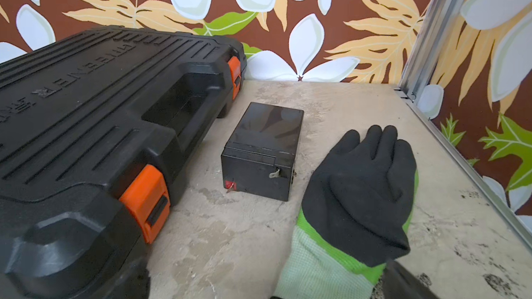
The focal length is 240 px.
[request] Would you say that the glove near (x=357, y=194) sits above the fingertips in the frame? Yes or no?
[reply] Yes.
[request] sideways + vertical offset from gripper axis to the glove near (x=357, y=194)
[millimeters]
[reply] The sideways and vertical offset from the gripper's axis to the glove near (x=357, y=194) is 91 millimeters to the right and 60 millimeters down.
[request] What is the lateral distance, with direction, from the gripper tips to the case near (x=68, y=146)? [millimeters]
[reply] Around 148 millimeters to the left.
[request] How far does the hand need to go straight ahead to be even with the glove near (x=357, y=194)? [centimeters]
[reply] Roughly 12.1 centimeters ahead of the tips.
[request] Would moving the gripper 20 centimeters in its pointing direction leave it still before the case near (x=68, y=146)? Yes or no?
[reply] No.
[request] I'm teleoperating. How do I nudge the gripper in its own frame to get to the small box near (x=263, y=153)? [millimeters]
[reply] It's 1 millimeter to the right, 27 millimeters down and 136 millimeters forward in the gripper's frame.
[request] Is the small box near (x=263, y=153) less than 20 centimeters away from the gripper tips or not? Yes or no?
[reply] Yes.
